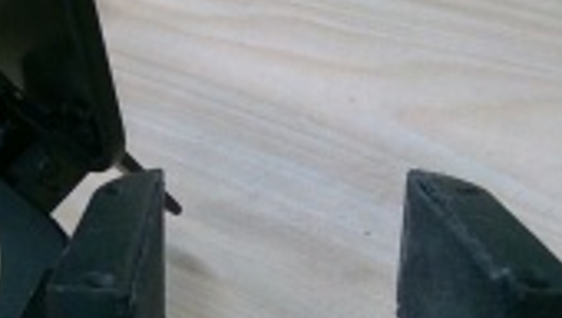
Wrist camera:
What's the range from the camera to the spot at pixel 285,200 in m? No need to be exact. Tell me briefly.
Roughly 0.24 m from the viewpoint.

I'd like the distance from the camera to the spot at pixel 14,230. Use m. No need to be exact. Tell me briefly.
Depth: 0.15 m.

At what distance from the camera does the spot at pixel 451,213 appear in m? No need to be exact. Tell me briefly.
The spot at pixel 451,213 sits about 0.09 m away.

